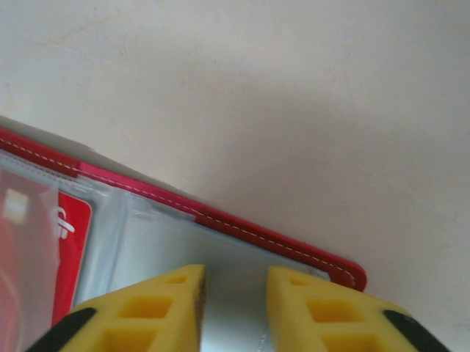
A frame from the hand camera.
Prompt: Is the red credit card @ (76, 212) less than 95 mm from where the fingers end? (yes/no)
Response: yes

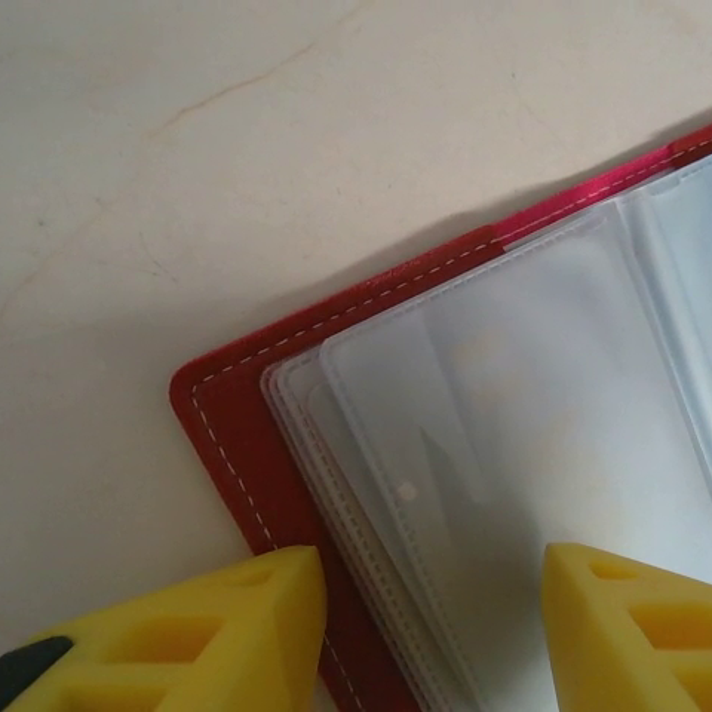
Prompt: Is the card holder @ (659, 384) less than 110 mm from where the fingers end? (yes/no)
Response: yes

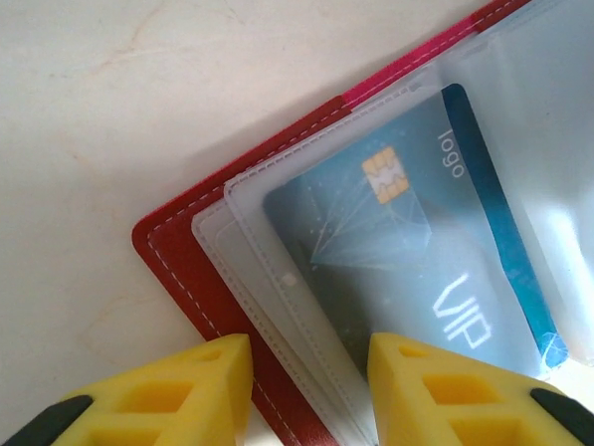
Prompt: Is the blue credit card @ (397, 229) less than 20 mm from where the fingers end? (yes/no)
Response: no

